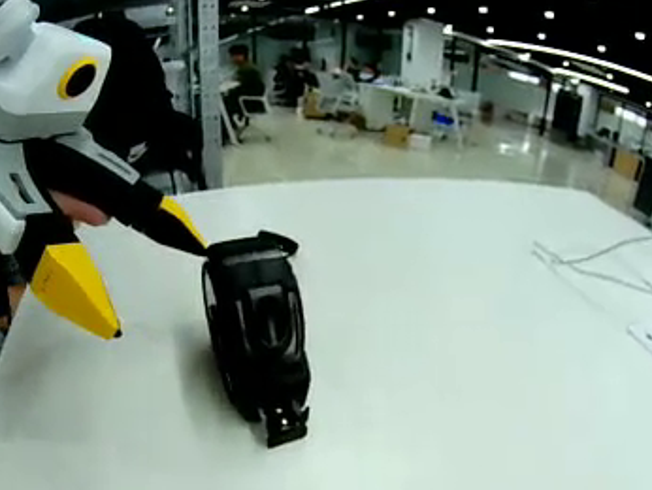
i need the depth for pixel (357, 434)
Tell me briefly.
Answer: It's 7.8 inches away.
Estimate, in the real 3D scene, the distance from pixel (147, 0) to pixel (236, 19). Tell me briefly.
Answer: roughly 175.7 inches
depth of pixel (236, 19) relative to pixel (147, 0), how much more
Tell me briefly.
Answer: Close to 148.7 inches.
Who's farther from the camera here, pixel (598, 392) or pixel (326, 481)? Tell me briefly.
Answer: Pixel (598, 392) lies farther out.
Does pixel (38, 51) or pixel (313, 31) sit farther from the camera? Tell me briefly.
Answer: That would be pixel (313, 31).
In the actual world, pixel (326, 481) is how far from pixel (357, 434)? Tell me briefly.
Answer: Straight line: 1.4 inches.
